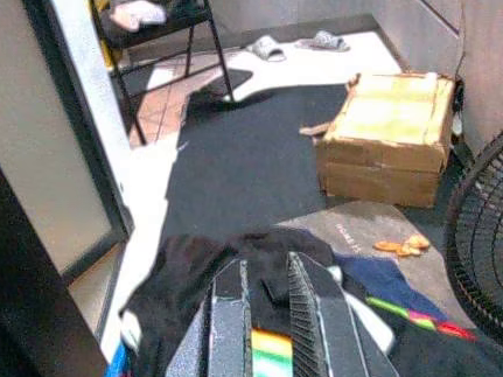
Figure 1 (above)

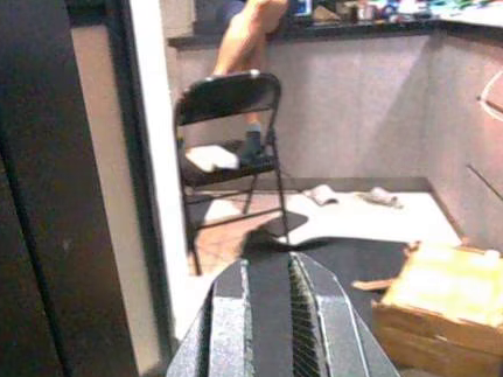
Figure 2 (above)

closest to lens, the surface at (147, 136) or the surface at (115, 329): the surface at (115, 329)
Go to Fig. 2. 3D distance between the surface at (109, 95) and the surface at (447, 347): 0.97 m
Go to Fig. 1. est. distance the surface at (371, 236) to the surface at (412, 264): 0.13 m
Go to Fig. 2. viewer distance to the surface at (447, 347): 1.17 m
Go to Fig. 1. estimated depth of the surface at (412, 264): 1.12 m
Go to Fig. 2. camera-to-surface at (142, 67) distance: 1.02 m
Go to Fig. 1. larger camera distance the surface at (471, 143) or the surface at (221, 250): the surface at (471, 143)
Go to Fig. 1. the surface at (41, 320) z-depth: 0.40 m
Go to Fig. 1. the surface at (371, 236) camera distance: 1.21 m
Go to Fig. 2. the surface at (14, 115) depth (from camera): 0.22 m
